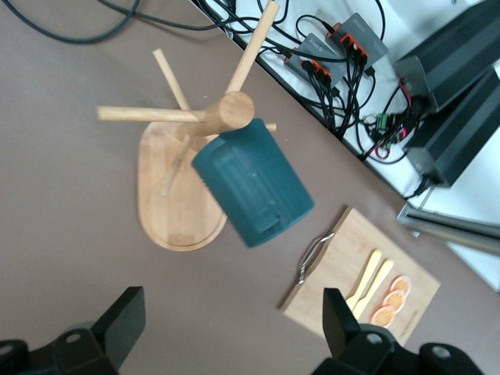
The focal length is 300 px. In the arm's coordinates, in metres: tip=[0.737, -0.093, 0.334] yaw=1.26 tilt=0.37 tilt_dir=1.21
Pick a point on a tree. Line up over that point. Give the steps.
Tree: at (169, 210)
Spot straight below the gripper: (170, 211)
Offset right in the picture ≈ -0.001 m
Offset up in the picture ≈ 0.003 m
Picture right, in the arm's axes = (cos(yaw), sin(yaw)) = (cos(1.26), sin(1.26)) = (0.306, 0.952)
Picture up, in the arm's axes = (-sin(yaw), cos(yaw)) = (-0.952, 0.306)
Move = offset right × picture right + offset up × picture up = -0.001 × (0.306, 0.952) + 0.003 × (-0.952, 0.306) = (-0.003, 0.000) m
Goal = tip + move = (0.737, -0.093) + (-0.003, 0.000) = (0.734, -0.093) m
Distance to move = √((-0.003)² + 0.000²) = 0.003 m
Already lined up (within 0.02 m)? 0.003 < 0.02, so yes
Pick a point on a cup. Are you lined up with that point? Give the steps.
Cup: at (251, 183)
Spot straight below the gripper: (170, 211)
Offset right in the picture ≈ 0.040 m
Offset up in the picture ≈ 0.060 m
Picture right, in the arm's axes = (cos(yaw), sin(yaw)) = (cos(1.26), sin(1.26)) = (0.306, 0.952)
Picture up, in the arm's axes = (-sin(yaw), cos(yaw)) = (-0.952, 0.306)
Move = offset right × picture right + offset up × picture up = 0.040 × (0.306, 0.952) + 0.060 × (-0.952, 0.306) = (-0.045, 0.056) m
Goal = tip + move = (0.737, -0.093) + (-0.045, 0.056) = (0.692, -0.037) m
Distance to move = √((-0.045)² + 0.056²) = 0.072 m
Lined up (within 0.02 m)? 0.072 ≥ 0.02, so no
